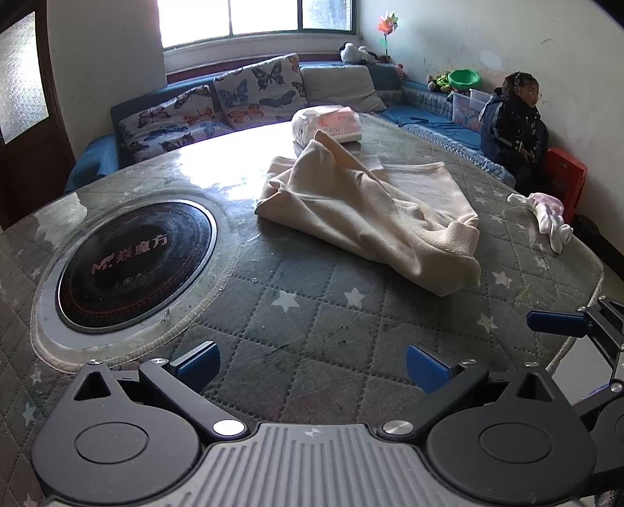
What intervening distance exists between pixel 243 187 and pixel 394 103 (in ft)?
7.437

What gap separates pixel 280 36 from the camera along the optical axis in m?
2.017

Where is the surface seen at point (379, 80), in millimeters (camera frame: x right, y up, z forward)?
(547, 1619, 1982)

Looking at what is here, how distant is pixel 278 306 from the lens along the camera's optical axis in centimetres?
24.8

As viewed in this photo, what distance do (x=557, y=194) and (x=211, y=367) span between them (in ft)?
6.334

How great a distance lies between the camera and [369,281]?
0.266 meters

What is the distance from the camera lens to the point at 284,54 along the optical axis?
6.926 ft

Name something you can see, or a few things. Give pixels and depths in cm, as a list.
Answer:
- quilted table [312, 324]: 23.5 cm

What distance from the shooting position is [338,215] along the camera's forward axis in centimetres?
30.4

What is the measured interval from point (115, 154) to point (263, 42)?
1.758m

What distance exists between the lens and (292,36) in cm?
205.7

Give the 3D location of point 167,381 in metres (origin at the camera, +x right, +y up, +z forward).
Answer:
(-0.048, -0.035, 0.081)

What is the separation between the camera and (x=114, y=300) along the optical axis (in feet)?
0.845

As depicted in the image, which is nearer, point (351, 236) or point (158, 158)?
point (351, 236)

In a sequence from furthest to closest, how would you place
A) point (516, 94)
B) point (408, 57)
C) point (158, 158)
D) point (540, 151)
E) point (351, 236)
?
point (408, 57), point (540, 151), point (516, 94), point (158, 158), point (351, 236)

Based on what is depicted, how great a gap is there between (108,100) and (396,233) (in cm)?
204.8

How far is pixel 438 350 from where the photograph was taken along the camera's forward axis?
21.3 centimetres

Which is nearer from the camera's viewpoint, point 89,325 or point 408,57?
point 89,325
